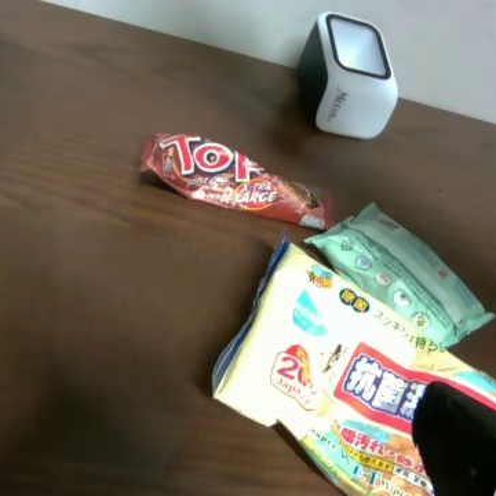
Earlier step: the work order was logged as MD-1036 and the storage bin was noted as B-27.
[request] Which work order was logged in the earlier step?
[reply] MD-1036
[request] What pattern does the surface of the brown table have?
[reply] wood grain
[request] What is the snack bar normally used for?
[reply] eating as a snack
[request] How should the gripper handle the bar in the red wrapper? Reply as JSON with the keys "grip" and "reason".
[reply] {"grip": "close gently across the narrow width near the middle", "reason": "a hard squeeze could crush the bar or tear its wrapper"}
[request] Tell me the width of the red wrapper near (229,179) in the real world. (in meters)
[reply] 0.039m
